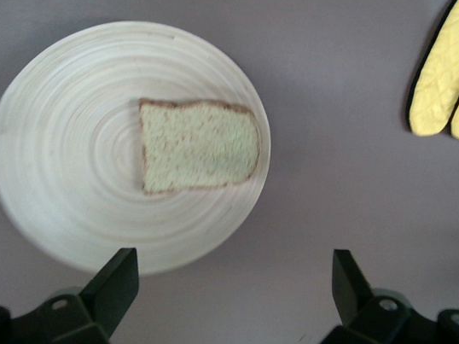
Operator: Find: distance between gripper tips and the toast. (in centimeters) Leave out the unit.
Robot: 25.2
Operator: Would you say the plate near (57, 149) is less than 10 cm from the gripper's fingertips? (Y/N)
Robot: N
